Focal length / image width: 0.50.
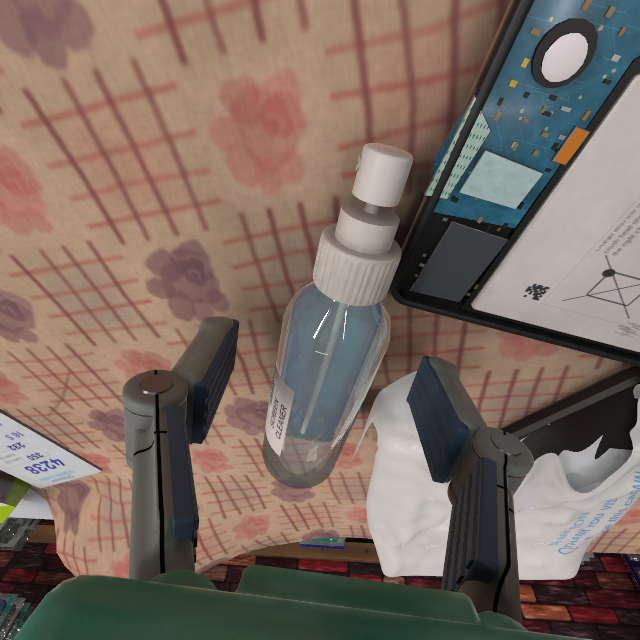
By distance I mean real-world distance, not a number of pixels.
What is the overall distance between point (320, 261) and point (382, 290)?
21 mm

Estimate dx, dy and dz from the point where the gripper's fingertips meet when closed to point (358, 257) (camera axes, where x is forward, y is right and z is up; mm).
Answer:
(-34, 8, 38)

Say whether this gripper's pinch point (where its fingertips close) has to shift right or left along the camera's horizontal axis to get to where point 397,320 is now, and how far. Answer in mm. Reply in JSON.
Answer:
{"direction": "right", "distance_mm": 31}

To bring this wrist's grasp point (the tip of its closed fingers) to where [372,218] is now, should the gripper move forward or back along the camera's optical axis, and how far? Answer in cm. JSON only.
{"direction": "back", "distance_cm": 3.4}

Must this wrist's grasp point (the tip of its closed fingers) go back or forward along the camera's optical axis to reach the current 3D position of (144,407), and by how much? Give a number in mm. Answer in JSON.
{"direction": "back", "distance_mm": 48}

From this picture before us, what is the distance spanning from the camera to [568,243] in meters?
0.100

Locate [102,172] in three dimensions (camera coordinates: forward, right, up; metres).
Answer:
(0.111, -0.073, 0.049)

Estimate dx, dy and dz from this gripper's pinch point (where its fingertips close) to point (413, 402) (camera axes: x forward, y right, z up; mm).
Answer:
(6, 34, -12)

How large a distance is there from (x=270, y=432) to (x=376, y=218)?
104mm

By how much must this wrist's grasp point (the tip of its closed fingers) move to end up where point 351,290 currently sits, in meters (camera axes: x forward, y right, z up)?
(-0.028, 0.007, 0.029)

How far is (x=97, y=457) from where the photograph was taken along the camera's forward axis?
0.238m

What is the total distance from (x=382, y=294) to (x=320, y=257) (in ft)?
0.073

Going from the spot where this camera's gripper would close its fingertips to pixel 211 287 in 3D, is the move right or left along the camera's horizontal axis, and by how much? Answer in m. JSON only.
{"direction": "left", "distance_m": 0.048}

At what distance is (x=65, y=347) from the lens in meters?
0.167

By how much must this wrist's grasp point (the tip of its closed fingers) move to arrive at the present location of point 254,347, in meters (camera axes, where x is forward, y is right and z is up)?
(0.033, -0.034, 0.007)

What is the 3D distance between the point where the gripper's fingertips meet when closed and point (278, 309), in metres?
0.037

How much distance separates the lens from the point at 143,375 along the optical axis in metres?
0.086

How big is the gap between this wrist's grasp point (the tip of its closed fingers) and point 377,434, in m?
0.092

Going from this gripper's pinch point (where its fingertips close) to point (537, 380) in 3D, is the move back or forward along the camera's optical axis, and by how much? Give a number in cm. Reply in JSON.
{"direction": "forward", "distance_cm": 3.5}

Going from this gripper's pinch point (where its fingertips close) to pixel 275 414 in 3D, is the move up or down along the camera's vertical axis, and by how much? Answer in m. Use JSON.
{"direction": "down", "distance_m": 0.019}
